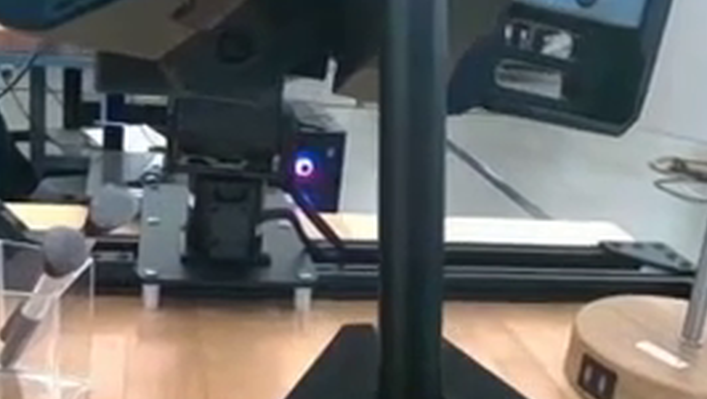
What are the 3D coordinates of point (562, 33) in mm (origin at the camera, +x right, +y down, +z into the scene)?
(44, -36, 191)

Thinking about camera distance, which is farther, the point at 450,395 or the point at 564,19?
the point at 564,19

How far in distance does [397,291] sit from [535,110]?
0.400 feet

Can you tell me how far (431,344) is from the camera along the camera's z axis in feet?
0.274

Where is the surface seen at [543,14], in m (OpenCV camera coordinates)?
(0.039, -0.039, 0.187)

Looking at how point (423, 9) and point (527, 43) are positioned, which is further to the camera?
point (527, 43)

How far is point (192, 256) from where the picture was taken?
0.613 m

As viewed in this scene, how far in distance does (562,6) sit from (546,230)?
0.648m

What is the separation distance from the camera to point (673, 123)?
0.465 m

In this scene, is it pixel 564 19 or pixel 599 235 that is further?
pixel 599 235

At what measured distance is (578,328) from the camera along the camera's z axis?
0.559 m

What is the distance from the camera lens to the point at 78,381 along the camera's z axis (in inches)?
18.69

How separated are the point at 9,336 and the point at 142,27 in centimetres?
35.6

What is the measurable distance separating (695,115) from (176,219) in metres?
0.379

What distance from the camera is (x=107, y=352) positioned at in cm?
51.8

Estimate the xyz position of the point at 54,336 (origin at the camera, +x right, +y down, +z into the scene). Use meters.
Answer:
(-0.155, 0.071, 0.435)

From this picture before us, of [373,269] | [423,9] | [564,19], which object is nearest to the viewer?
[423,9]

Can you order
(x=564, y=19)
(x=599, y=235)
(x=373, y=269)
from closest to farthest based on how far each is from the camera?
(x=564, y=19), (x=373, y=269), (x=599, y=235)

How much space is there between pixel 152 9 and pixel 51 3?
1.5cm

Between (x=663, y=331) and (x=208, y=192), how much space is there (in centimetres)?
31.3

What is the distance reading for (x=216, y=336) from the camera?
1.813 ft

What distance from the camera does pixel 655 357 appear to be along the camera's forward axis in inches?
20.68

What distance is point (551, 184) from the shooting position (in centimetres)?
372.2
